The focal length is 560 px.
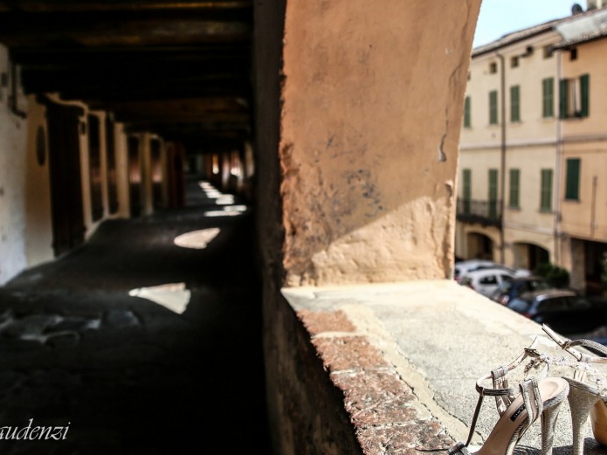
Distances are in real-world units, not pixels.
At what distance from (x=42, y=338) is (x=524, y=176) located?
49.9ft

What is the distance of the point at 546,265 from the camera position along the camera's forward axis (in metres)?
15.6

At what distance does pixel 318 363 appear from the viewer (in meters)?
1.64

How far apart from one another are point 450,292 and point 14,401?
2781 mm

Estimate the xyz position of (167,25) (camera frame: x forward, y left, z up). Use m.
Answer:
(4.84, 1.21, 1.79)

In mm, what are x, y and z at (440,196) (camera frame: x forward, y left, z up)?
(2336, -565, 133)

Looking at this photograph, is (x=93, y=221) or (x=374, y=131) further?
(x=93, y=221)

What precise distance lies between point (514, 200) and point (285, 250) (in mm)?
16328

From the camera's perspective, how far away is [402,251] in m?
2.38

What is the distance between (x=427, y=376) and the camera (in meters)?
1.47

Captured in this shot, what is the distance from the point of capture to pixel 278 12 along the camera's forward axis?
2.02 meters

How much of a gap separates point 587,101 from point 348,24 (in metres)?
14.2

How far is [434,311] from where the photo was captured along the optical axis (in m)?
2.02

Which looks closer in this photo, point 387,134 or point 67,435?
point 387,134

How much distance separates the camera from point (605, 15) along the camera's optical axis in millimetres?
14520

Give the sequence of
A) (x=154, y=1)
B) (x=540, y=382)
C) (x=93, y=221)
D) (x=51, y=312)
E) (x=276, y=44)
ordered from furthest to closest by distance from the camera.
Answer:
1. (x=93, y=221)
2. (x=51, y=312)
3. (x=154, y=1)
4. (x=276, y=44)
5. (x=540, y=382)

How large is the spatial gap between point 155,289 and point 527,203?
45.4 ft

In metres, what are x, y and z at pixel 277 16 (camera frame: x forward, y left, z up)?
(2.05, 0.10, 0.79)

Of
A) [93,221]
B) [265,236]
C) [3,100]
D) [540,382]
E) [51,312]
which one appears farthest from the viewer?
[93,221]

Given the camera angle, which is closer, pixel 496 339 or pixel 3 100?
pixel 496 339

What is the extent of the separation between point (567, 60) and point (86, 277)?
43.7 ft

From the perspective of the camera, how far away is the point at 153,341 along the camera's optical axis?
4.41 meters

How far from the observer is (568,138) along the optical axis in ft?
49.0
